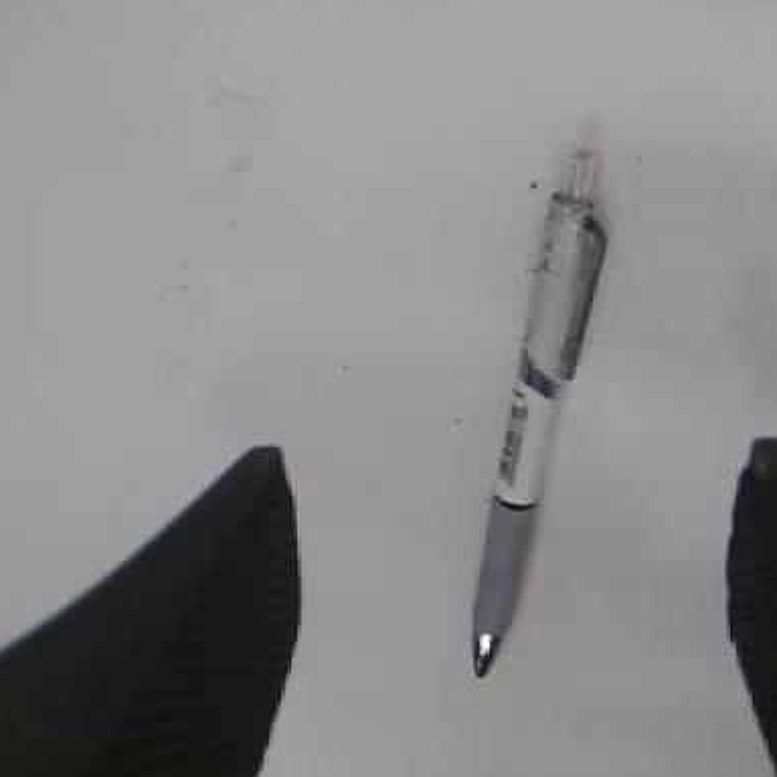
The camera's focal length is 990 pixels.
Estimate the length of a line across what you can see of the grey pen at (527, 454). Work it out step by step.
Physical size ≈ 15.0 cm
Edge pixels: (479, 676), (593, 154)
Size in pixels = √((593 − 479)² + (676 − 154)²) = 534 px
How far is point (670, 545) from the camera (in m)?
0.27
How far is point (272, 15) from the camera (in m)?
0.26
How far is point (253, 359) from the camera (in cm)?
27.9
